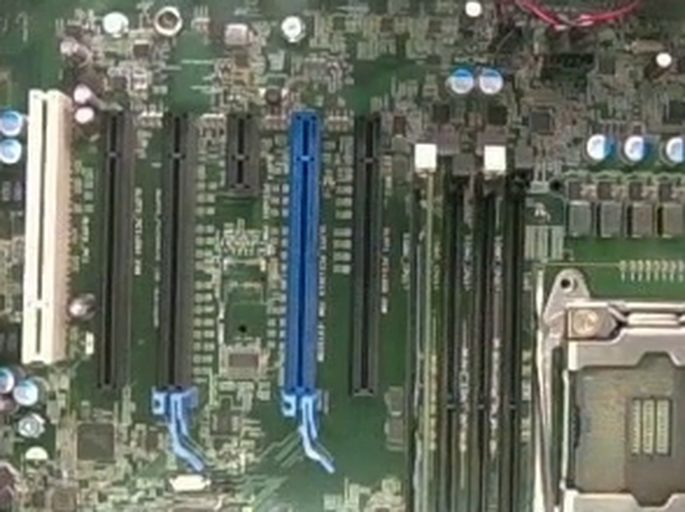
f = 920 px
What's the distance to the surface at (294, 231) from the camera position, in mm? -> 298 mm
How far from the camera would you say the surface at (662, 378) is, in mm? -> 299 mm
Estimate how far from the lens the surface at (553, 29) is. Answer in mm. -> 297 mm
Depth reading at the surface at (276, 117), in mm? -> 307 mm
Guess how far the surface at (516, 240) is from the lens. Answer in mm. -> 301 mm
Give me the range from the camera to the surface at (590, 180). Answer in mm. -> 303 mm
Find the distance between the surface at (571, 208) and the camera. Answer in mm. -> 298 mm
